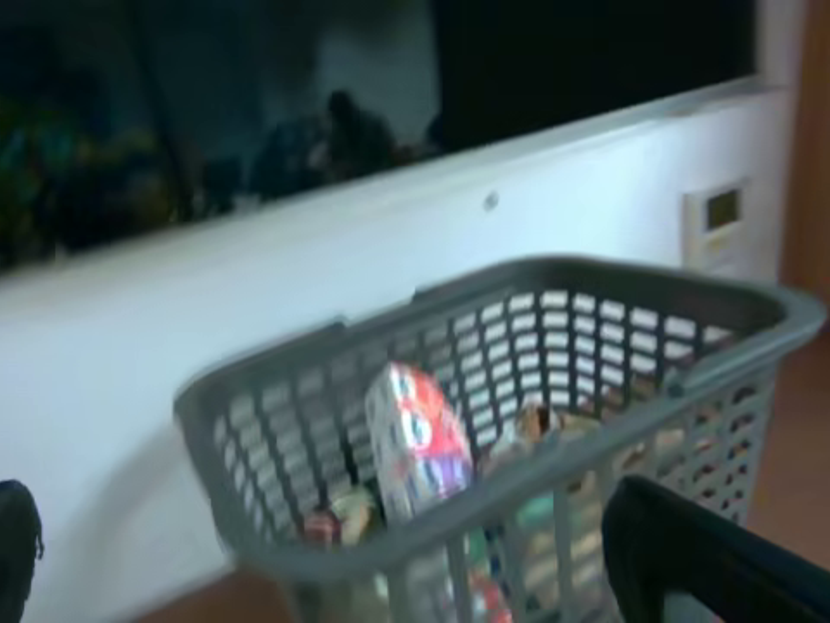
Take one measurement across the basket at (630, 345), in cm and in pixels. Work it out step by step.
True span ≈ 42.4 cm
Edge pixels: (185, 440), (763, 440)
Span in pixels = 763 - 185 = 578 px
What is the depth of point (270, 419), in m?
0.526
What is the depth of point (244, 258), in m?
0.588
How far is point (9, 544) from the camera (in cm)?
8.6
